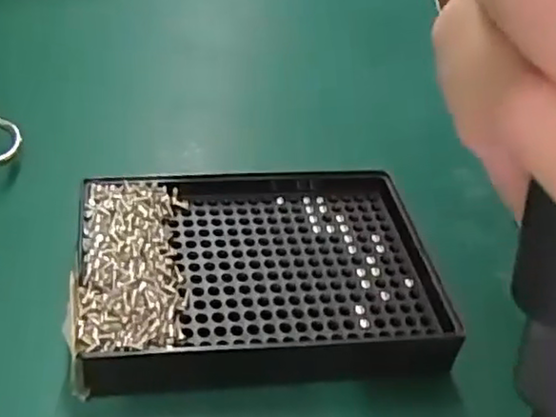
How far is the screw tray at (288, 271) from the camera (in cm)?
26.8
